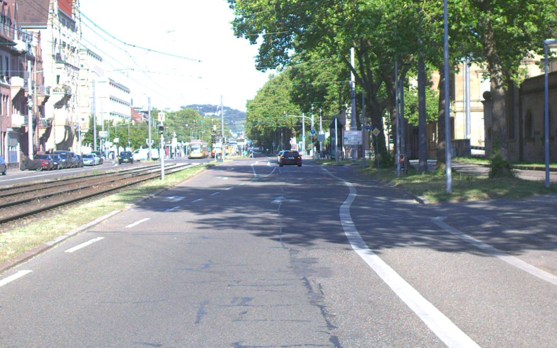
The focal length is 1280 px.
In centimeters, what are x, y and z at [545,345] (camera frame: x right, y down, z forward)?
(215, 137, 1033)

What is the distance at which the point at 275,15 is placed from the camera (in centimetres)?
7708

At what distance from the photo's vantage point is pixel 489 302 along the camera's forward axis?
43.8 ft

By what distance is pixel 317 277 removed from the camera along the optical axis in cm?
1551

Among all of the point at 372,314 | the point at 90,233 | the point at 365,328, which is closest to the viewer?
the point at 365,328

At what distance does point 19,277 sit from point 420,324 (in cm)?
573

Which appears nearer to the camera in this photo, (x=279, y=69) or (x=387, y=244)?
(x=387, y=244)

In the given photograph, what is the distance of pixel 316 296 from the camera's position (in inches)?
528

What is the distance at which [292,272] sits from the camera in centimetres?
1615

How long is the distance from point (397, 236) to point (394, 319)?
38.0ft

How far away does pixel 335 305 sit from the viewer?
12754mm

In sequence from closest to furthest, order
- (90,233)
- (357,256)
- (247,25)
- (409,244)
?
1. (357,256)
2. (409,244)
3. (90,233)
4. (247,25)

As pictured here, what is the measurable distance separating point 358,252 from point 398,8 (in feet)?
76.4

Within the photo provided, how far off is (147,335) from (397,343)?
6.77 feet

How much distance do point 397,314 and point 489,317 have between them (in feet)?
2.95

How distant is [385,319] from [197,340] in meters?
1.98

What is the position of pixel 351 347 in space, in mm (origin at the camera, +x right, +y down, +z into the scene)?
(575, 1349, 10063)

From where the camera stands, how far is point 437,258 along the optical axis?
1860 cm

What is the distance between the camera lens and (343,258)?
1845cm

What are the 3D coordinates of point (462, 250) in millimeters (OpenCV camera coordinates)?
(2891, 1192, 20114)

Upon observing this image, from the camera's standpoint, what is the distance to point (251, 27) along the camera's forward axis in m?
77.2

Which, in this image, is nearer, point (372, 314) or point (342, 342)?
point (342, 342)

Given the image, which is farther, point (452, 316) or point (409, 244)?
point (409, 244)
